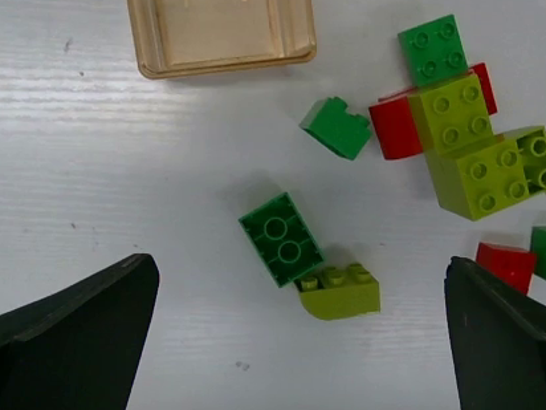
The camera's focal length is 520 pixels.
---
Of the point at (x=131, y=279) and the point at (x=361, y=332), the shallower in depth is the point at (x=131, y=279).
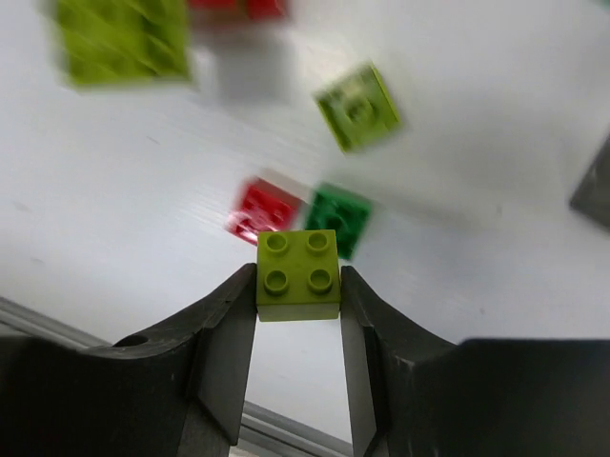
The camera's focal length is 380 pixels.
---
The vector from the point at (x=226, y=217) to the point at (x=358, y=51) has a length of 0.121 m.
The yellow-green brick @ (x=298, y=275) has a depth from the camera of 0.142 m.
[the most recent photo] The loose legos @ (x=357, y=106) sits 0.178 m from the camera.
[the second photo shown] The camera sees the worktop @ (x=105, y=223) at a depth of 0.249 m.
